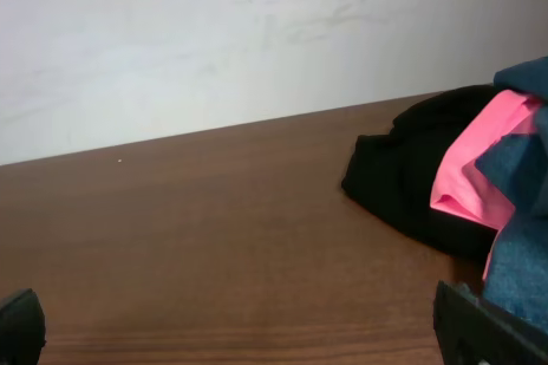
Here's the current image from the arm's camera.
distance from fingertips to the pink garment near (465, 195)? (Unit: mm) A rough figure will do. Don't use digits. two hundred seventy-four millimetres
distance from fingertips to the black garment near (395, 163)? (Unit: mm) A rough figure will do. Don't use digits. three hundred twenty-eight millimetres
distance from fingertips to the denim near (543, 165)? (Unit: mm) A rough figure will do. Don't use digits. two hundred seventy-four millimetres
